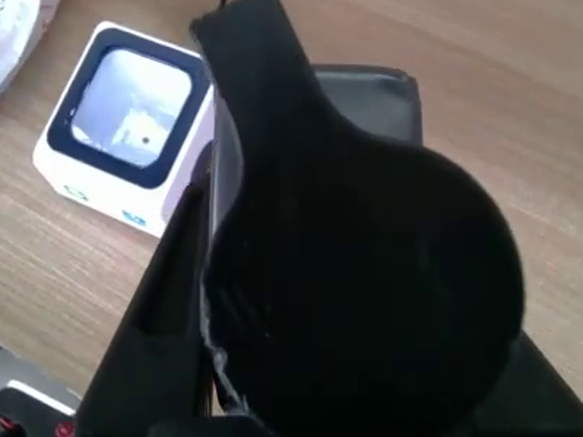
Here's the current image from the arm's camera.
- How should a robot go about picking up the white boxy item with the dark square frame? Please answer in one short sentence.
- Grip it gently by two opposite sides, keeping off the framed square top.
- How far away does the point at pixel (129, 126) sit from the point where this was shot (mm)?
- The camera is 283mm from the point at pixel (129, 126).
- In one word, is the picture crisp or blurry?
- Blurry
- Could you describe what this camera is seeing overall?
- A large black object with a rounded end and a narrower neck fills much of the view, with other dark parts around it. Behind it is a light wood-grain surface with a white, box-like item that has a dark-framed square top. Bits of other things show at the left edge, including something pale in the upper corner and something with red parts in the lower one.
